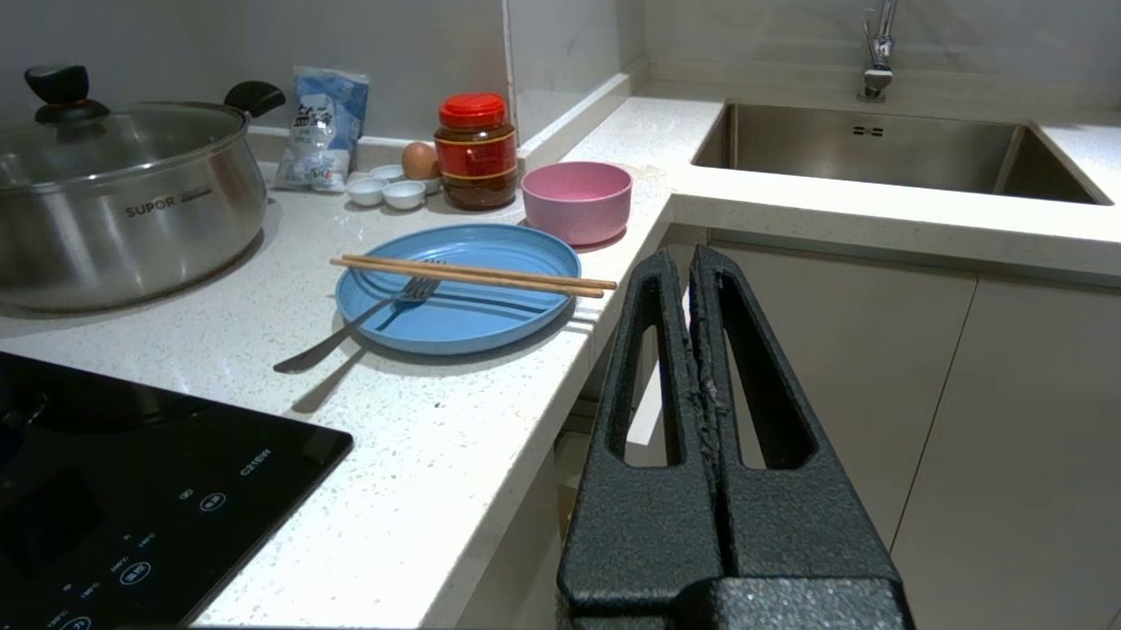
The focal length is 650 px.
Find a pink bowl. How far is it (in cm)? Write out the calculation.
Position in the image: (582, 215)
Edges: (525, 203), (629, 203)
Size in pixels = 629 - 525 = 104 px
Physical size: about 10.3 cm
Distance = focal length * physical size / size in pixels = 650 * 10.3 / 104 = 64.4 cm
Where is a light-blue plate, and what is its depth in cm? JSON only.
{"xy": [472, 319], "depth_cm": 53.1}
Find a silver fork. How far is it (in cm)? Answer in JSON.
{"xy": [418, 290], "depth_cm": 56.0}
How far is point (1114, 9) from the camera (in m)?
1.045
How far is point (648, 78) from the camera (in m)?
1.292
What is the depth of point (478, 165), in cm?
70.7
